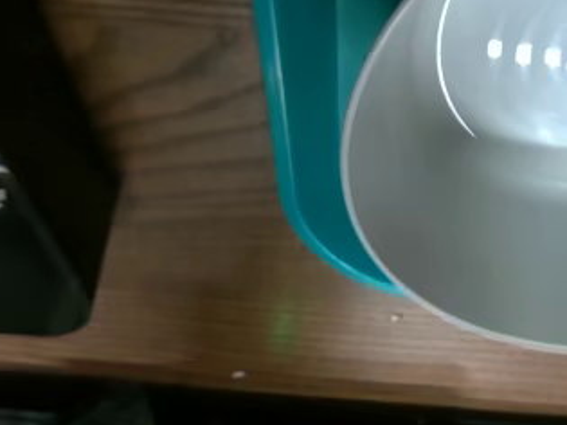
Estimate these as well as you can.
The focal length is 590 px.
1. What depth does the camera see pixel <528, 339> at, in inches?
5.4 inches
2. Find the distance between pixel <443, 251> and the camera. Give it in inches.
5.3 inches
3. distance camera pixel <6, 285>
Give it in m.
0.210 metres
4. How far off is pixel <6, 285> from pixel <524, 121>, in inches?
6.8 inches
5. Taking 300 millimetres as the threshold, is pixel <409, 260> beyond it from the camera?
no
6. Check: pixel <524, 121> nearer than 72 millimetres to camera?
no
